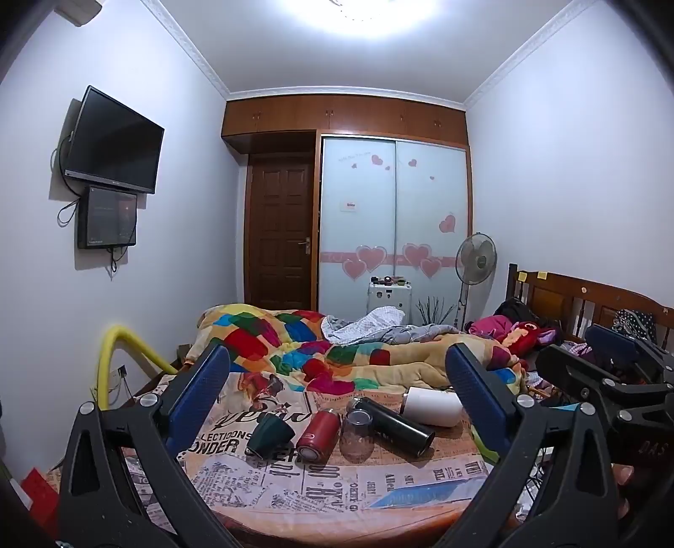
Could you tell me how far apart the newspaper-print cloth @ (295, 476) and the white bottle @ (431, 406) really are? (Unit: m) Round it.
0.32 m
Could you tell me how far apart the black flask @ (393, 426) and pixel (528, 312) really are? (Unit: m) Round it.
1.25 m
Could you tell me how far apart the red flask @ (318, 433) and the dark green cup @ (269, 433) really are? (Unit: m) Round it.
0.09 m
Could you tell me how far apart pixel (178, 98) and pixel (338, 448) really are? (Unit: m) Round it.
2.20 m
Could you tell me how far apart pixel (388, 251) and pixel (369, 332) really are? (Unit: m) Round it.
1.31 m
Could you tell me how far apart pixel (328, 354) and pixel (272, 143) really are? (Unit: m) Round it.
2.39 m
